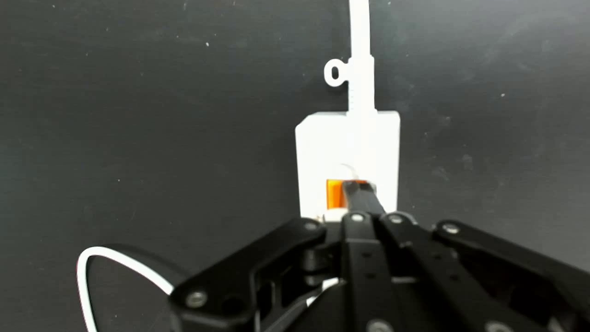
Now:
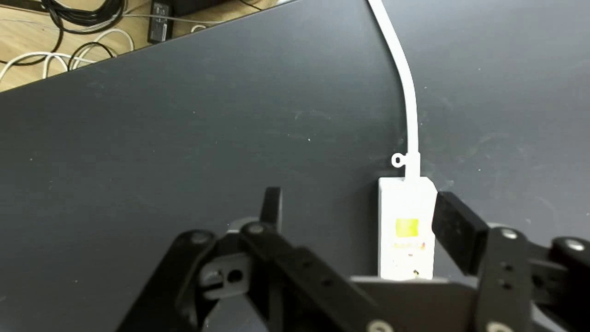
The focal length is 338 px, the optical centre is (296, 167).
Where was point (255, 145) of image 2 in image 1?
[136, 56]
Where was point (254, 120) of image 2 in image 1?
[129, 13]
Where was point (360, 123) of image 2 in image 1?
[284, 10]
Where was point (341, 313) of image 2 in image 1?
on the gripper
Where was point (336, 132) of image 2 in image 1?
[247, 29]
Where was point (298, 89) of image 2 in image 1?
out of view
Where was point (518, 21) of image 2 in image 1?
out of view
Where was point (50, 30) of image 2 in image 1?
out of view
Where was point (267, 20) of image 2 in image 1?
out of view
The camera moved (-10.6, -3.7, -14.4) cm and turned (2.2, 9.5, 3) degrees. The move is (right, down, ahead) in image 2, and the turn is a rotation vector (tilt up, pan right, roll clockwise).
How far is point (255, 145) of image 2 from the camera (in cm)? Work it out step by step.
Same point in image 1: (136, 56)
Lens distortion: small
Without the rotation = (136, 56) rotated by (-2.2, -9.5, -3) degrees = (57, 71)
Parallax in x = 57 - 255 = -198 px
Pixels from centre = 57 - 296 = -239 px
Depth = (focal length * move right - pixels from centre * move ahead) / parallax = (338 * (-10.6) - (-239) * (-14.4)) / (-198) = (-3582.8 - 3441.6) / (-198) = -7024.4 / (-198) = 35.5 cm
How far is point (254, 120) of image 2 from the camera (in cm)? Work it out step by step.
Same point in image 1: (129, 13)
Lens distortion: small
Without the rotation = (129, 13) rotated by (-2.2, -9.5, -3) degrees = (47, 24)
Parallax in x = 47 - 254 = -207 px
Pixels from centre = 47 - 296 = -249 px
Depth = (focal length * move right - pixels from centre * move ahead) / parallax = (338 * (-10.6) - (-249) * (-14.4)) / (-207) = (-3582.8 - 3585.6) / (-207) = -7168.4 / (-207) = 34.6 cm
